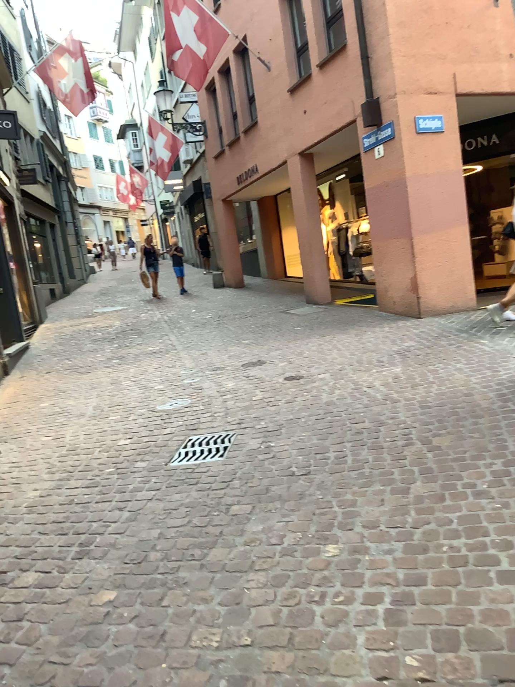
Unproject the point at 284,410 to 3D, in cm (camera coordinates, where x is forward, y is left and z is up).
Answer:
(439, -22, -57)

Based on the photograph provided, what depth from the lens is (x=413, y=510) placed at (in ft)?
8.43

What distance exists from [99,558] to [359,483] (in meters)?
1.31

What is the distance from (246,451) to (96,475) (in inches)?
37.8

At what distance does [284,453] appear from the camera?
3512mm

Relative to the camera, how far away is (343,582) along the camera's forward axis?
213cm

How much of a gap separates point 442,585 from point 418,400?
2.22 metres

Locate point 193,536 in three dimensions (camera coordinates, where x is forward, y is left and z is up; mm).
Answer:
(2656, 293, -933)

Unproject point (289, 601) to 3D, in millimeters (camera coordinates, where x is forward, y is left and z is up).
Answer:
(2076, -121, -963)

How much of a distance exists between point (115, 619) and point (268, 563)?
62 centimetres

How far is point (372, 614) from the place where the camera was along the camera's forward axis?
1.93m

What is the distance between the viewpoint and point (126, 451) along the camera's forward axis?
13.1ft

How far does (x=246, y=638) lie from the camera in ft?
6.33

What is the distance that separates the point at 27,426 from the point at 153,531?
2508 mm

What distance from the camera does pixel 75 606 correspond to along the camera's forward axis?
2.28 m

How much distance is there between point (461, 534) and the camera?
231cm

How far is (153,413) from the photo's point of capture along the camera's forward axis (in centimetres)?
480
